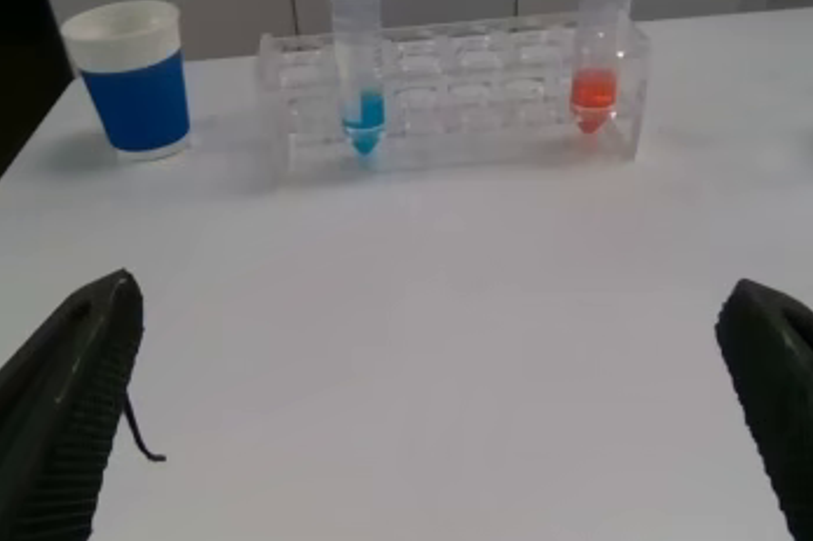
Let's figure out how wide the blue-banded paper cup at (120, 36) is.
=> Close to 6.1cm.
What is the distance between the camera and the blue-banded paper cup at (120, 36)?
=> The depth is 47.3cm.
